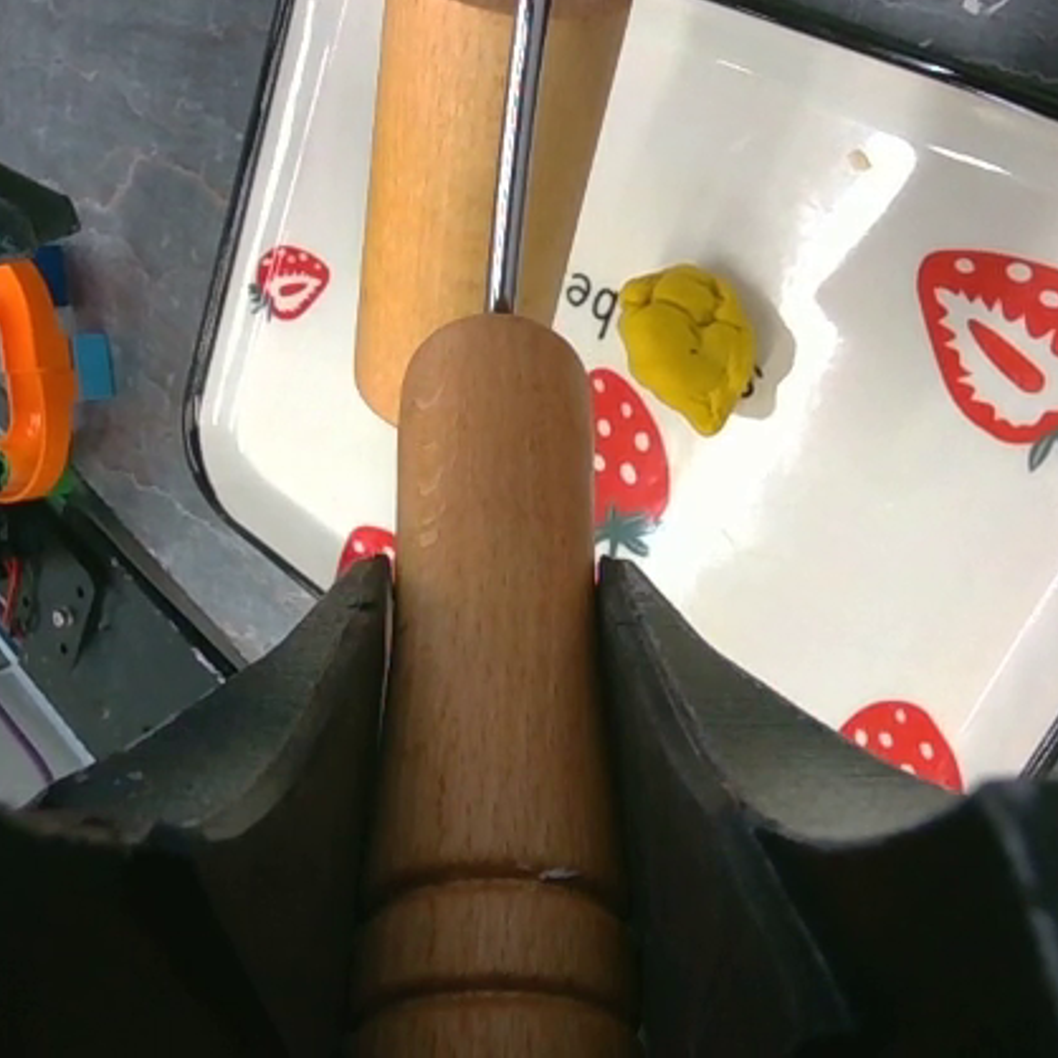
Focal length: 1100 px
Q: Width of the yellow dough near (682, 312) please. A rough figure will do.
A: 4 centimeters
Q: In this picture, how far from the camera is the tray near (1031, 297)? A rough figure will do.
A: 29 centimeters
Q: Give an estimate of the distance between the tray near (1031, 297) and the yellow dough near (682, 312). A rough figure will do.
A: 9 centimeters
